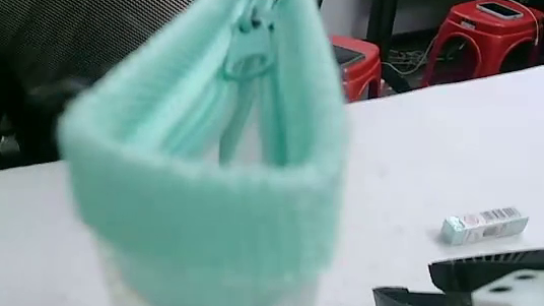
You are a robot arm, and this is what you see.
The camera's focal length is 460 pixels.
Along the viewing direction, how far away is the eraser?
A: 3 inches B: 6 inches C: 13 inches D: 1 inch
C

